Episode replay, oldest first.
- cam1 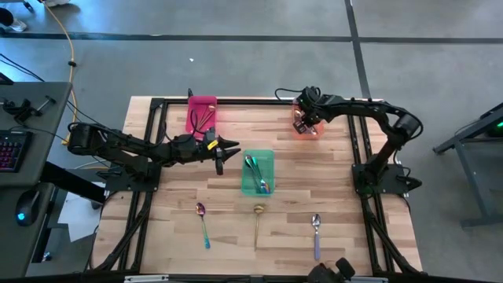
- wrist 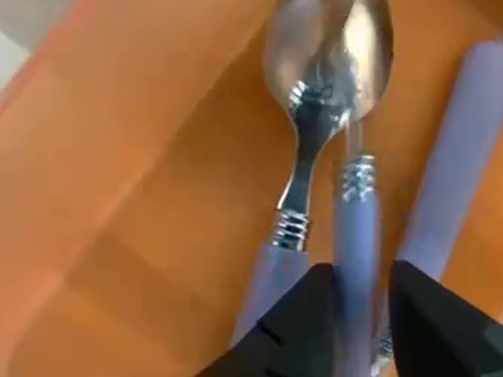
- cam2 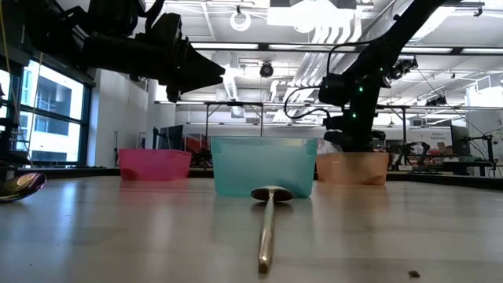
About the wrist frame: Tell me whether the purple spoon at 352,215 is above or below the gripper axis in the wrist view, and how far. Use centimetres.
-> Up by 1.1 cm
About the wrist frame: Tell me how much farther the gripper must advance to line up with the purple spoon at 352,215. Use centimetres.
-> 1.3 cm
